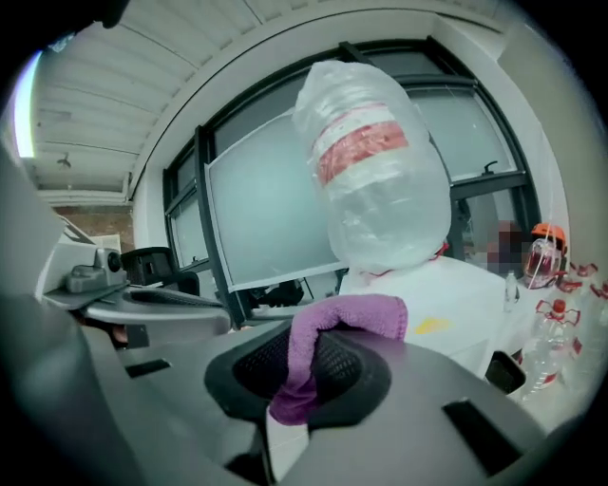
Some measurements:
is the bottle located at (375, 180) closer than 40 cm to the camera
Yes.
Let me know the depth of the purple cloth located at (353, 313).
Roughly 7.5 cm.
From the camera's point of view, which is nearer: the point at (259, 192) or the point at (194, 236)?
The point at (259, 192).
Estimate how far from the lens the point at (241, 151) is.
Roughly 101.1 cm.
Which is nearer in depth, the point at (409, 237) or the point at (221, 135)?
The point at (409, 237).
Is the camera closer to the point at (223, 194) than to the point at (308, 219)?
No.
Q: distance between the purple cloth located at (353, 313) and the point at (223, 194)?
Roughly 135.0 cm.
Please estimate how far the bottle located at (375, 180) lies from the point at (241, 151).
Roughly 124.5 cm.
